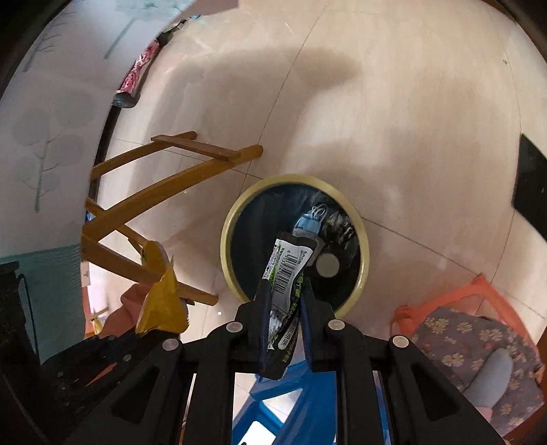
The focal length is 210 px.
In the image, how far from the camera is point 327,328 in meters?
0.077

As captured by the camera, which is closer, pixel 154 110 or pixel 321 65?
pixel 321 65

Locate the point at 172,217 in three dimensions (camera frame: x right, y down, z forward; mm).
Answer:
(-479, -75, 827)

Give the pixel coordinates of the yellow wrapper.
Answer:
[164, 301]

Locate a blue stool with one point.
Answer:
(294, 404)

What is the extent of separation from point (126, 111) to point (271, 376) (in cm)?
193.4

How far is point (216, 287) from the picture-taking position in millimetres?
755

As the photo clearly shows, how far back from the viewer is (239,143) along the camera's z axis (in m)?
0.668

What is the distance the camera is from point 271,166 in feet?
2.049

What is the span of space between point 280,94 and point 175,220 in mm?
655

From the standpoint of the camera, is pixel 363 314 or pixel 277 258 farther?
pixel 363 314

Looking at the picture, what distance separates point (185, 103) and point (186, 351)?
1.075 meters

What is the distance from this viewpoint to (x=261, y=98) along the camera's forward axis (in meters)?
0.623

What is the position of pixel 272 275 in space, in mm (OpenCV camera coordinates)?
(-5, 23, 117)

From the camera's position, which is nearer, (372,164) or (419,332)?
(419,332)

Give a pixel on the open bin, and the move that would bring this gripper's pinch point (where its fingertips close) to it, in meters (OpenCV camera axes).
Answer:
(226, 239), offset (-0.107, -0.027, 0.262)

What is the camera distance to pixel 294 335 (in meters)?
0.104

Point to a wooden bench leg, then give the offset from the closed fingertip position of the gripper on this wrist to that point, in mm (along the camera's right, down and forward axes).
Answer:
(171, 185), offset (-246, -147, 278)

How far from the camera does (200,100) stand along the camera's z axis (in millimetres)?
740

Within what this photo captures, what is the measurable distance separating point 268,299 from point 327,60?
771 millimetres

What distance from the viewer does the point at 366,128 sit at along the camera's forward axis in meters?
0.504
